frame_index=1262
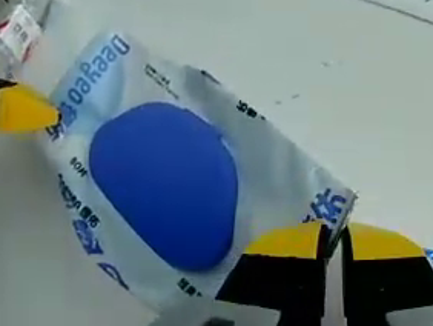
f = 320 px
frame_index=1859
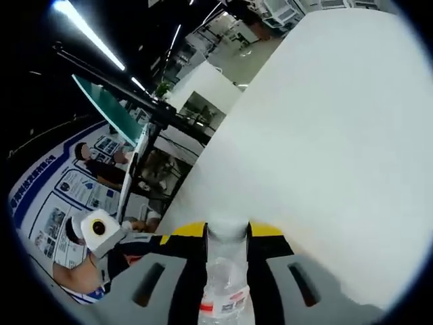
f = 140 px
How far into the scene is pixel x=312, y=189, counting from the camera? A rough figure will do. about 14 centimeters
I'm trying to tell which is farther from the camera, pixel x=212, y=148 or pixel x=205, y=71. pixel x=205, y=71
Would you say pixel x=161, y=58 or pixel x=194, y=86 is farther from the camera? pixel x=161, y=58
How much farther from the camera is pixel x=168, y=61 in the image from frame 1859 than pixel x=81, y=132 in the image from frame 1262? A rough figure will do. 359 centimeters
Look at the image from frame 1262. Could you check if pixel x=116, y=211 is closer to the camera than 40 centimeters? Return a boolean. true
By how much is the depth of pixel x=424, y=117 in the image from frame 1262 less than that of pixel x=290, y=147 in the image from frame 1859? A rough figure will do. 3 centimeters
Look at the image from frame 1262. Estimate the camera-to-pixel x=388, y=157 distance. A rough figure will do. about 15 centimeters
